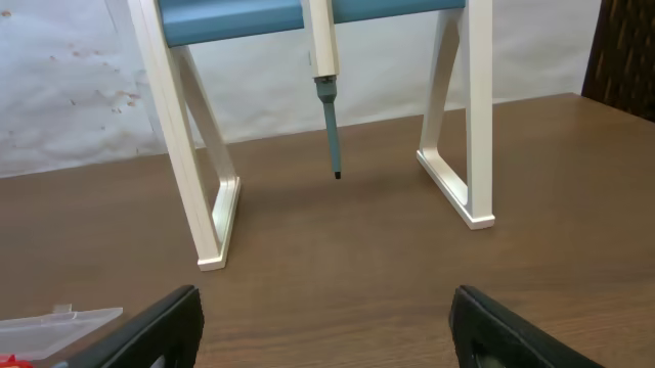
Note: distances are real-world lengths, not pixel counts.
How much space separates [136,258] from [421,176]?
35.5cm

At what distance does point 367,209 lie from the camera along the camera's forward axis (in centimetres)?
39.7

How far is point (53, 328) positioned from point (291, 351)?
8.48 inches

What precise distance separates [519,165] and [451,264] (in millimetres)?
213

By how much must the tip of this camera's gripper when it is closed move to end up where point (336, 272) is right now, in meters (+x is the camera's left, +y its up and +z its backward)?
(-0.010, -0.051, -0.219)

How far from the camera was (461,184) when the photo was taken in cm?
38.8

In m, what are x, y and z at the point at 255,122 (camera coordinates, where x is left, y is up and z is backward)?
(0.124, 0.114, -0.592)

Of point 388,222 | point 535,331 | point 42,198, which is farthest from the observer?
point 42,198

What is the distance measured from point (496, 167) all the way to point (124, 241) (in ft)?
1.557

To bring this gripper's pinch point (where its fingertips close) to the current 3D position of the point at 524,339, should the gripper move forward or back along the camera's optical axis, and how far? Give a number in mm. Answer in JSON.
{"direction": "back", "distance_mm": 34}

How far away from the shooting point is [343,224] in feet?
1.241

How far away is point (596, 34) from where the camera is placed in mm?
586

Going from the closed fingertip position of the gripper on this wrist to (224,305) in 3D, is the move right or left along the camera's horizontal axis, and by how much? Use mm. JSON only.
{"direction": "left", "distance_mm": 91}

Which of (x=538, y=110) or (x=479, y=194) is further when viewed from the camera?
(x=538, y=110)

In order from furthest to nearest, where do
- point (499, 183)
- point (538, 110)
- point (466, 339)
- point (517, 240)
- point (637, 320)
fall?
1. point (538, 110)
2. point (499, 183)
3. point (517, 240)
4. point (637, 320)
5. point (466, 339)

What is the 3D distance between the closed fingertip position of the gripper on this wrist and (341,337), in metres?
0.184

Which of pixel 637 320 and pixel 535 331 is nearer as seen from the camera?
pixel 535 331

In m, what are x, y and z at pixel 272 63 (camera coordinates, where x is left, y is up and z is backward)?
(0.087, 0.202, -0.549)

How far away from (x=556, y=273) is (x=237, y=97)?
1.647ft

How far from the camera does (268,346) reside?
262 millimetres

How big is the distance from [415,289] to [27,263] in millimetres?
430

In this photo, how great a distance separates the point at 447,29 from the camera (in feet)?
1.062

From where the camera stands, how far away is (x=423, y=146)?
0.457 m

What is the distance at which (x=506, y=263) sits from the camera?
303 millimetres

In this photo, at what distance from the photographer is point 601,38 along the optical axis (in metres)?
0.592

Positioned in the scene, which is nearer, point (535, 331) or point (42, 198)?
point (535, 331)

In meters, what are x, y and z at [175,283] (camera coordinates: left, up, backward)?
(0.148, -0.096, -0.329)
